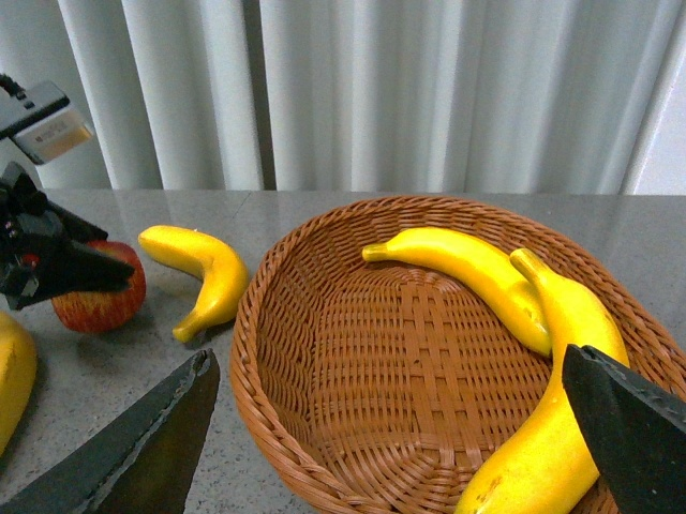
Input: white curtain visible? Yes or no?
Output: Yes
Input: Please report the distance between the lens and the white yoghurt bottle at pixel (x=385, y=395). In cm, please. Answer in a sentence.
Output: I can't tell, because I don't see any white yoghurt bottle.
